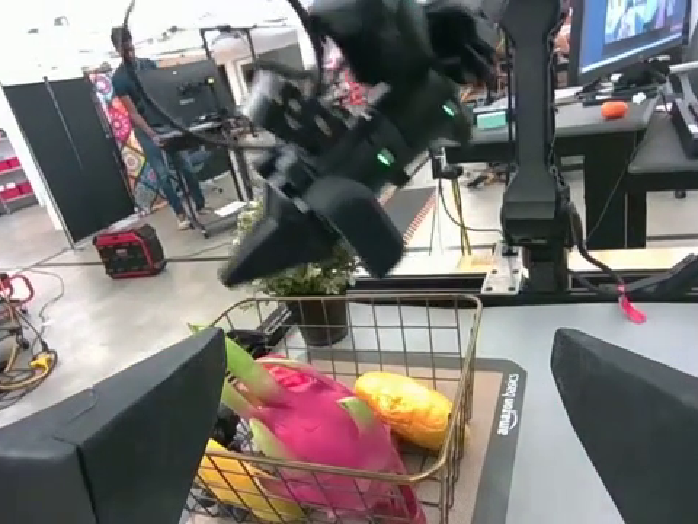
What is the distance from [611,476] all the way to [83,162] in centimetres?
524.6

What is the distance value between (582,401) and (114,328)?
320.8 cm

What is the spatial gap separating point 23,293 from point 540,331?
409.5cm

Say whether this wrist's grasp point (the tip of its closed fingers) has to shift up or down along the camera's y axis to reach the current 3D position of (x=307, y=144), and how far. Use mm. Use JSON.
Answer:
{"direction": "up", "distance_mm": 94}

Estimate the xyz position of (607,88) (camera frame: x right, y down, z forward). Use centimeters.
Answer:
(62.1, -41.9, 113.0)

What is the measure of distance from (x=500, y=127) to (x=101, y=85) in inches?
185.26

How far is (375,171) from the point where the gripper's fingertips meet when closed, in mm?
221

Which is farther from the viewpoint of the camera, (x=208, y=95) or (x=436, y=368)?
(x=208, y=95)

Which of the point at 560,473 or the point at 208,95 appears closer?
the point at 560,473

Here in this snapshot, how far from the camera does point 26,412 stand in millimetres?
2234

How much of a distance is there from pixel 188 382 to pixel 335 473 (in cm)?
25.1

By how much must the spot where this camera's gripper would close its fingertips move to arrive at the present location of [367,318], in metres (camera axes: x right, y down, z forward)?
(0.016, 0.062, 0.579)

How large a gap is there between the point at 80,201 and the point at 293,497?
497.9 centimetres

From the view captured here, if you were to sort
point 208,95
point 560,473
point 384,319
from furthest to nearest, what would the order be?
point 208,95 > point 384,319 > point 560,473

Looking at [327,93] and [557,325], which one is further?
[557,325]

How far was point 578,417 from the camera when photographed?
0.096m

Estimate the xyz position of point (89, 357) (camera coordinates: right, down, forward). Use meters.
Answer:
(-1.449, 0.532, 2.606)

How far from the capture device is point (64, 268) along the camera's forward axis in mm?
4295

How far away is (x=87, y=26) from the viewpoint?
15.547 feet

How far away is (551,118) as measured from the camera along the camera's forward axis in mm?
542

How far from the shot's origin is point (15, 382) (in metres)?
2.503

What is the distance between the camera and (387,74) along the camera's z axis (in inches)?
11.64

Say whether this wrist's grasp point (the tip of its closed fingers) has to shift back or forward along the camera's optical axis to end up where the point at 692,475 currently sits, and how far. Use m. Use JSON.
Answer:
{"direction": "back", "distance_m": 0.041}

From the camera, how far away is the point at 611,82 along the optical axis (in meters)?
1.169

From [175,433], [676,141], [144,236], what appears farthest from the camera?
[144,236]

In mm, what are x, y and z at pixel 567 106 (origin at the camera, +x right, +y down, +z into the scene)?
(489, -346, 1050)

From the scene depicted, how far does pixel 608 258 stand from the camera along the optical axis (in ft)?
2.181
